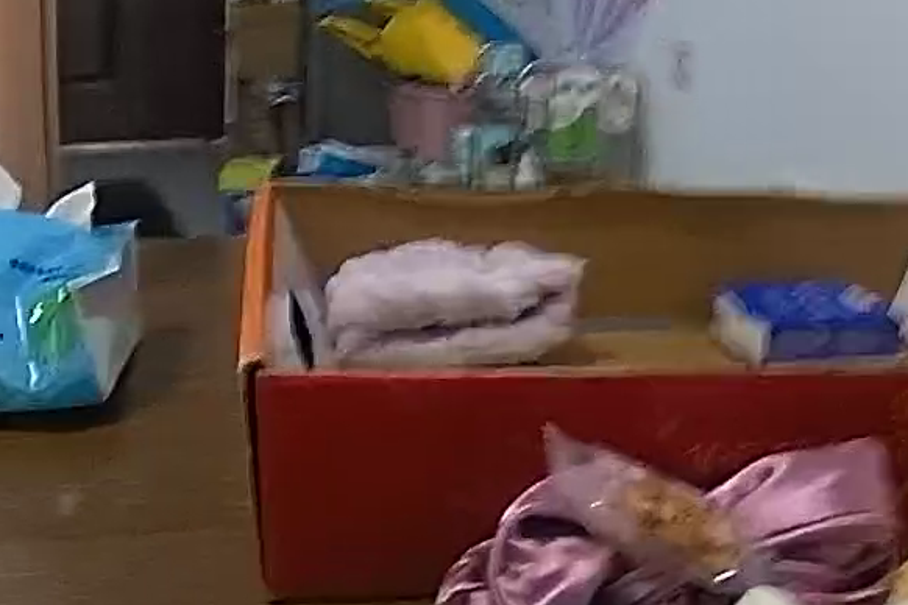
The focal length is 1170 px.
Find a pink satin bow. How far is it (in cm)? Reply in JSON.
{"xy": [654, 563], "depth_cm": 27.2}
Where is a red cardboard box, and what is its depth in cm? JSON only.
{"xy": [342, 485], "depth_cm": 30.5}
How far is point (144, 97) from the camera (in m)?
4.462
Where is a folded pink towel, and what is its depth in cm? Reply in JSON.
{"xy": [451, 298], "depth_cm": 46.5}
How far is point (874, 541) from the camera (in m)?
0.291
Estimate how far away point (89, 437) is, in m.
0.410
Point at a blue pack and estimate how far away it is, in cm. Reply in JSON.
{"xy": [810, 321], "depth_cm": 49.1}
